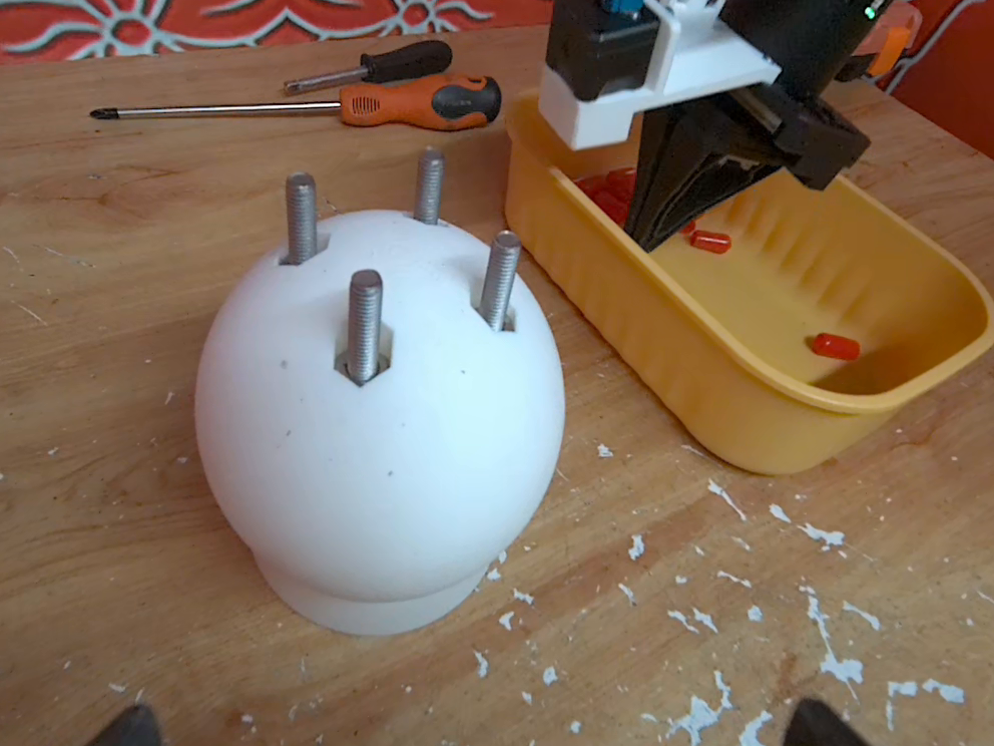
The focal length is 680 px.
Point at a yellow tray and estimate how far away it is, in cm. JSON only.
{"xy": [849, 417], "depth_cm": 26.6}
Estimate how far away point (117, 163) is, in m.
0.388
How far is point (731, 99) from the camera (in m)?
0.277
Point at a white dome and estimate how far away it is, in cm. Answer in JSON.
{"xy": [380, 440], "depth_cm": 16.9}
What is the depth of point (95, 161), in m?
0.384
